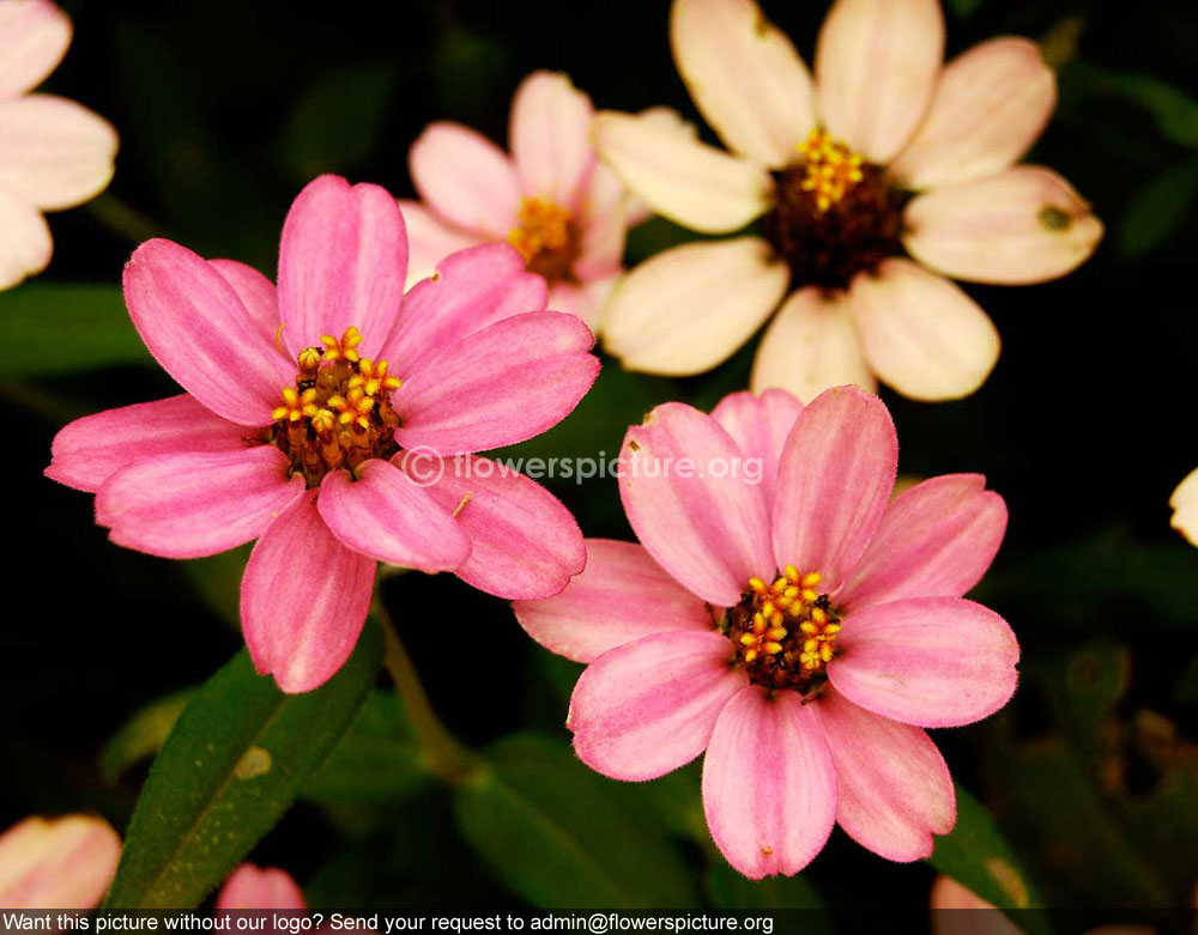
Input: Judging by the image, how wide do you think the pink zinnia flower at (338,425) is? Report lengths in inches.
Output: ~2.0 inches
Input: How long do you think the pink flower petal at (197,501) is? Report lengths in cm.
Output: ~1.8 centimetres
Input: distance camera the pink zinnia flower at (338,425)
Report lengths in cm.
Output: ~17.2 centimetres
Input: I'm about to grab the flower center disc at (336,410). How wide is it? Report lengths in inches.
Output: ~0.4 inches
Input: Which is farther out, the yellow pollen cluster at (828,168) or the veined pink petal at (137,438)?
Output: The yellow pollen cluster
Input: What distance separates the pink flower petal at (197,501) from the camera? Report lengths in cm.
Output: ~16.0 centimetres
